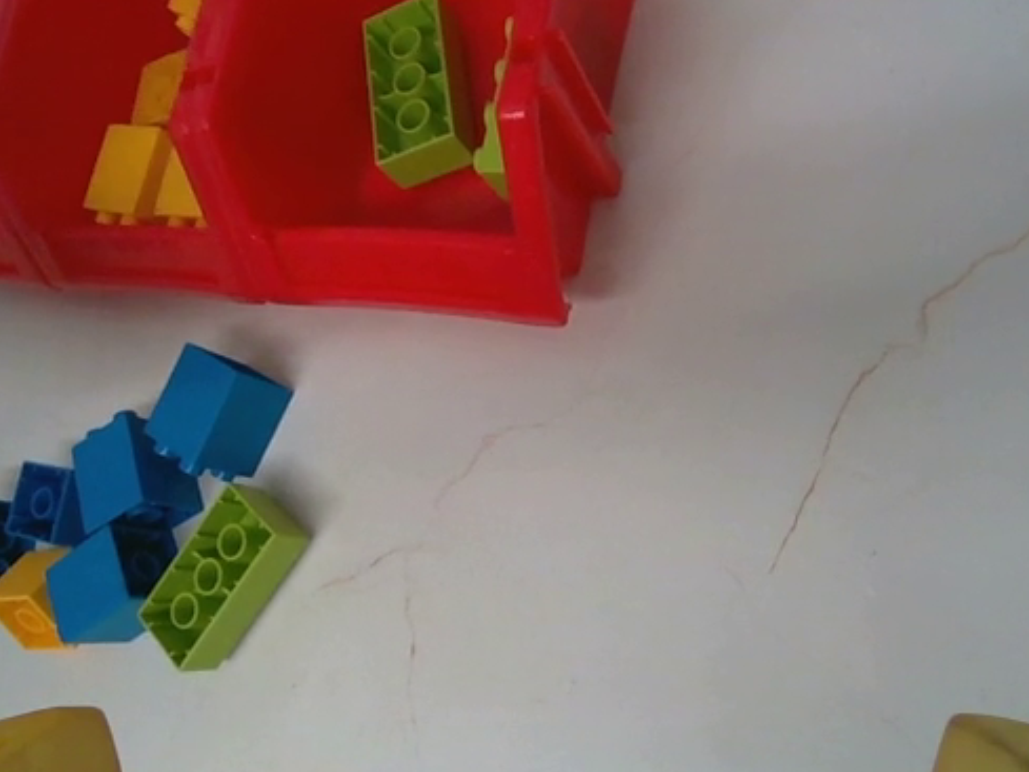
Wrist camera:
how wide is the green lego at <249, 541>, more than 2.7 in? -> no
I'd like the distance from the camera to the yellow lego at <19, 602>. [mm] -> It's 333 mm away.
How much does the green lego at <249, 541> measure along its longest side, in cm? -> It's 6.7 cm long.
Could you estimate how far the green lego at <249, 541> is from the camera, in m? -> About 0.295 m.
